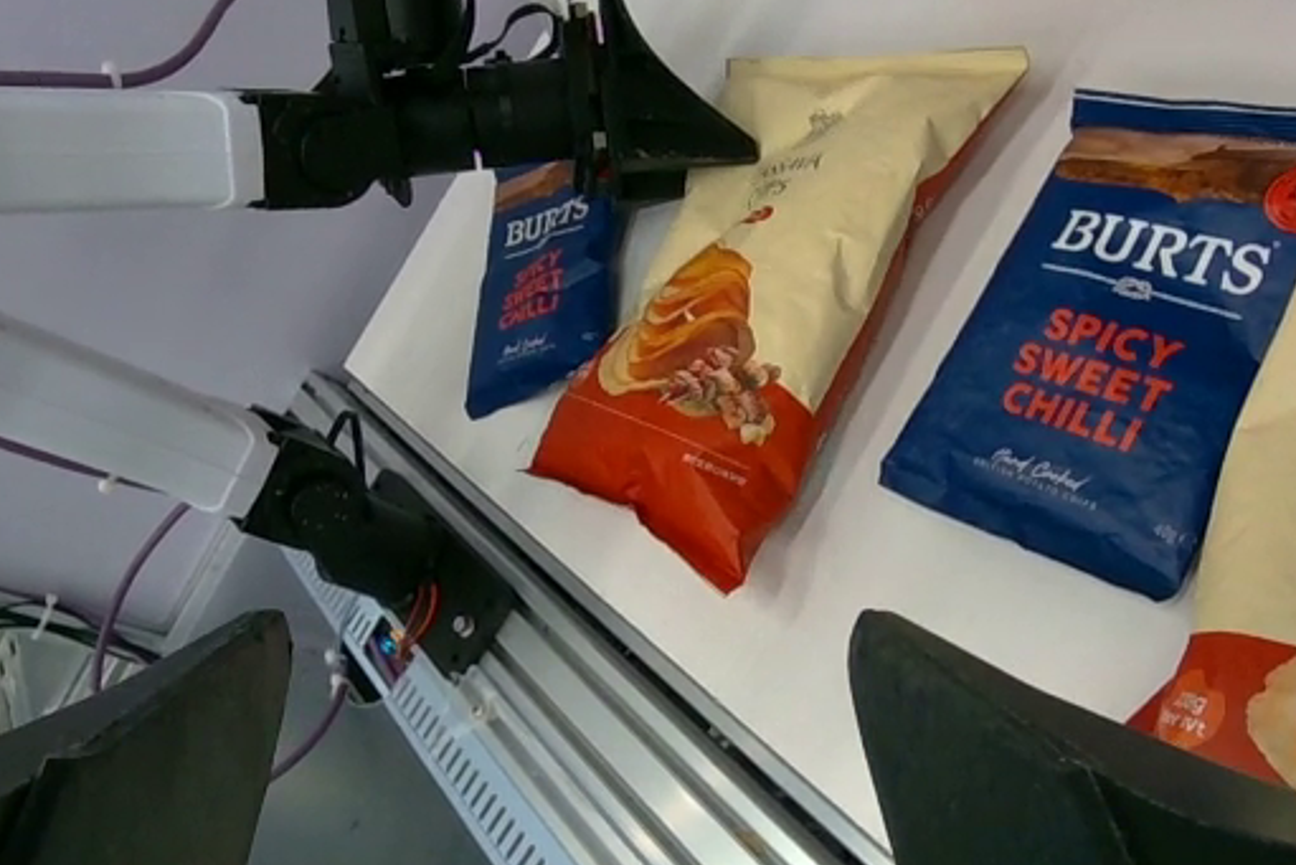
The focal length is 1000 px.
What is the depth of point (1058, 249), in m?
0.41
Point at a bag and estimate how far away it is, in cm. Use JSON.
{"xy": [1079, 412], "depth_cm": 38.7}
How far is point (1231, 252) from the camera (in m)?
0.37
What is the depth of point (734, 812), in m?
0.45
